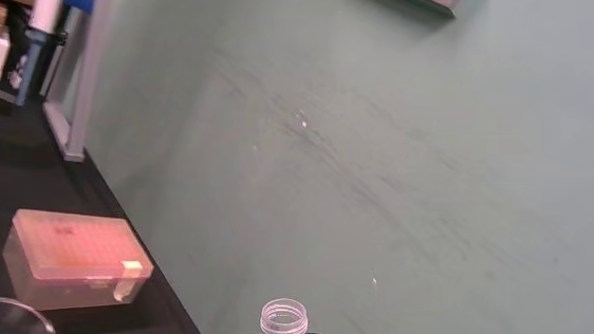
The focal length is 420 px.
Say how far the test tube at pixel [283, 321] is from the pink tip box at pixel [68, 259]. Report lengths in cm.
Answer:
Close to 28.8 cm.
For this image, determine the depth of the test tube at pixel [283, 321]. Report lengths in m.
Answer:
Estimated at 0.153 m.
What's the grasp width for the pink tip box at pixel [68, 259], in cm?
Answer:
That'd be about 9.2 cm.
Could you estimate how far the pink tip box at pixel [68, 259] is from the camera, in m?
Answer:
Roughly 0.374 m from the viewpoint.
